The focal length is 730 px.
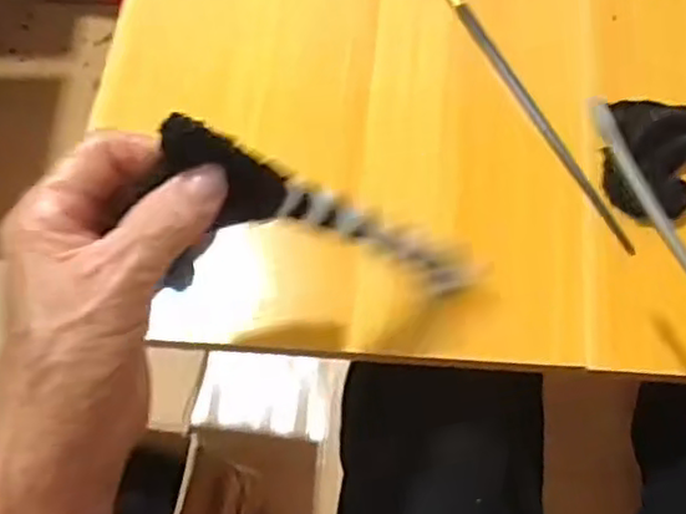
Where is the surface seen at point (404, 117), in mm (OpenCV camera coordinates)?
(39, -85, 453)

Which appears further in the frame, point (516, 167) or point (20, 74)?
point (20, 74)

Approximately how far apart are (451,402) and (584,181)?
0.501 feet

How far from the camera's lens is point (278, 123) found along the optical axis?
0.45 m

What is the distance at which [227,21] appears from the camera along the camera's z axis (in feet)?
1.62

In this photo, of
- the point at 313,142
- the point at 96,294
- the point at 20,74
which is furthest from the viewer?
the point at 20,74

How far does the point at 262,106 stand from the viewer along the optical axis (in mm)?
459

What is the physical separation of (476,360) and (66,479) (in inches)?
8.06

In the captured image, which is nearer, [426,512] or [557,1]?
[426,512]

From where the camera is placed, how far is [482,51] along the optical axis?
0.47m

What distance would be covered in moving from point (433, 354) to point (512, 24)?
0.23 meters

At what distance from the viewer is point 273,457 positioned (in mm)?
840

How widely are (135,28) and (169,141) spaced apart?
0.22 meters

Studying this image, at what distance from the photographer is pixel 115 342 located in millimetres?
270

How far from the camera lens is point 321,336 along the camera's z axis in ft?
1.30

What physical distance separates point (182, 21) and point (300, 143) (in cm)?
11.8

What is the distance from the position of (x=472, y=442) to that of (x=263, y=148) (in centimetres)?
21.1

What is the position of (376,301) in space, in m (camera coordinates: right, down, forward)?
(0.019, 0.024, 0.393)

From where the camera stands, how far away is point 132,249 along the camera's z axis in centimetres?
27.2

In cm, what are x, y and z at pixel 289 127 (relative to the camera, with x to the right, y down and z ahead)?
(-3.0, -7.6, 45.2)

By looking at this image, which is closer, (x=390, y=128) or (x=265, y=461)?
(x=390, y=128)

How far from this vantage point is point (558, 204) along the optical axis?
1.354 feet

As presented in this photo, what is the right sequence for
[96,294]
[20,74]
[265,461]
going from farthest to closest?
1. [20,74]
2. [265,461]
3. [96,294]
